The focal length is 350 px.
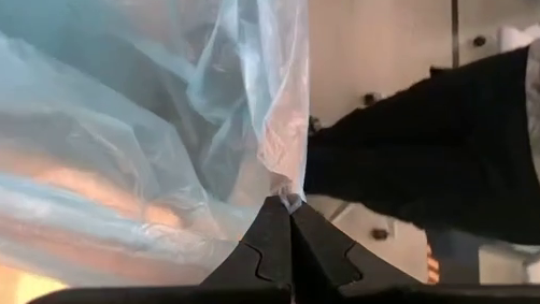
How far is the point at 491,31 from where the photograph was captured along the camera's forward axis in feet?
7.652

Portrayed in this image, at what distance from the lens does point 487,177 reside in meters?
0.650

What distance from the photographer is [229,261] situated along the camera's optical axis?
64 millimetres

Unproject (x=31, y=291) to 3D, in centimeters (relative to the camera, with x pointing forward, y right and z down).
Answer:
(29.7, -21.1, 12.4)

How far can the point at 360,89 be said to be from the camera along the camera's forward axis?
1.595m

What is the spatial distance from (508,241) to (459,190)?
120 mm

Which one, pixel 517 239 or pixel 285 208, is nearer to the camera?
pixel 285 208

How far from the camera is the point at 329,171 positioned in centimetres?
101.5

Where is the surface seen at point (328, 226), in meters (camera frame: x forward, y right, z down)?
(0.082, 0.014, 0.017)

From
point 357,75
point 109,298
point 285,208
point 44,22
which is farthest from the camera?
point 357,75

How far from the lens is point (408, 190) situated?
78.8 centimetres

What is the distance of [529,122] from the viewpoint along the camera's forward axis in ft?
1.901

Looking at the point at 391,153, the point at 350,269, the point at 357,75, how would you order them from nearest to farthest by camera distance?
the point at 350,269
the point at 391,153
the point at 357,75

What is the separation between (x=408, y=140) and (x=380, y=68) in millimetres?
940

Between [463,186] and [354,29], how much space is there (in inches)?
43.29

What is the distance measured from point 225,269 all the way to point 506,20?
308.3 centimetres

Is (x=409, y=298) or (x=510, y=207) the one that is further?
(x=510, y=207)

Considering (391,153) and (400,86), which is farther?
(400,86)

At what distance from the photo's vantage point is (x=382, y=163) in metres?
0.859

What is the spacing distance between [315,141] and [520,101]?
0.623 m

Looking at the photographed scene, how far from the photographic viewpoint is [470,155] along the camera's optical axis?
27.08 inches

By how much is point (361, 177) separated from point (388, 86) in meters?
0.953

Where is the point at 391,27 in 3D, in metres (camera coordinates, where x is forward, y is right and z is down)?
(1.749, 0.601, -0.622)
